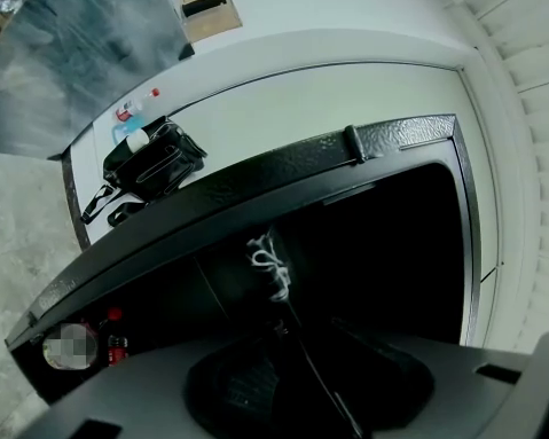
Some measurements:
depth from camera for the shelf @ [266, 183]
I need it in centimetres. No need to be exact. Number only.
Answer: 9
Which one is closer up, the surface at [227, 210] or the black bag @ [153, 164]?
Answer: surface at [227, 210]
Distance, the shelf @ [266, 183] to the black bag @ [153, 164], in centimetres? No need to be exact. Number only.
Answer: 61
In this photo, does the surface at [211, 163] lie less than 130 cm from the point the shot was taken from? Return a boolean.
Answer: True
